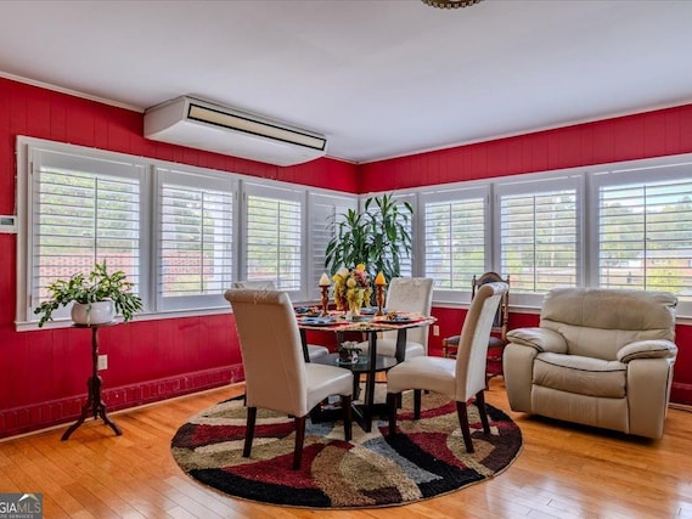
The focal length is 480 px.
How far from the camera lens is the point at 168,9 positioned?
8.25 feet

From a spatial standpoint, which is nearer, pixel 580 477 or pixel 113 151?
pixel 580 477

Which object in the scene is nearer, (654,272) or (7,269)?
(7,269)

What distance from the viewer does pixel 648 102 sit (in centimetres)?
397

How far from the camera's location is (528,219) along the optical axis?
484cm

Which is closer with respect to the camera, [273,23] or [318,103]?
[273,23]

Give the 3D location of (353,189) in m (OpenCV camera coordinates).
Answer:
(0.10, -0.93, 6.32)

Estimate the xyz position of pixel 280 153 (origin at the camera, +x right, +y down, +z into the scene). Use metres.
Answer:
(-0.65, -1.05, 4.78)

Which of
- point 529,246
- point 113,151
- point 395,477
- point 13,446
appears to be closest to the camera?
point 395,477

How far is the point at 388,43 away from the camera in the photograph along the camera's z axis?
2879 millimetres

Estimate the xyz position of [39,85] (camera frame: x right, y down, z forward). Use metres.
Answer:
(-2.25, -1.28, 3.57)

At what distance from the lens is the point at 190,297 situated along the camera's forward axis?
4.46 metres

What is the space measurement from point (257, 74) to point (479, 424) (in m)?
2.97

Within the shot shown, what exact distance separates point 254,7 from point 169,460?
8.69 feet

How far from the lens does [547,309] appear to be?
414 cm

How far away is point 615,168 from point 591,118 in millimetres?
524

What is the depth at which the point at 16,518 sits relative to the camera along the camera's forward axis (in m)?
2.35

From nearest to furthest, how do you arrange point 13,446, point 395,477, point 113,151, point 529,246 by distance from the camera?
point 395,477 → point 13,446 → point 113,151 → point 529,246

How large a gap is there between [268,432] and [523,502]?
1.73 meters

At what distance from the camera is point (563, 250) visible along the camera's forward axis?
4602mm

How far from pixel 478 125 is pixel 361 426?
3.04m

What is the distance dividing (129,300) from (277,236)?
1976 mm

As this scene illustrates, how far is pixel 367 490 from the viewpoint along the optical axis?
2508 millimetres
